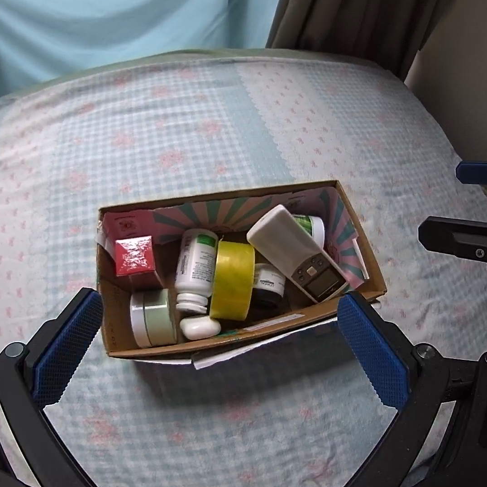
Based on the photo, is the yellow tape roll narrow enough to grip with fingers that open to 8 centimetres? Yes or no?
yes
Is the cardboard box at (126, 220) positioned nearer to the camera than the blue cloth at (29, 9), or farther away from it? Answer with closer or farther.
closer
Is the yellow tape roll to the right of the blue cloth at (29, 9) or to the left of it, in the image?
right
depth check: moving the blue cloth at (29, 9) to the yellow tape roll, does it go closer to the camera or farther from it?
closer
Toward which side of the frame must the cardboard box at (126, 220) be moved to get to the blue cloth at (29, 9)? Say left or right.
left
If the robot picked up the cardboard box at (126, 220) and carried it over to the blue cloth at (29, 9), would it move up or down in the image?
up
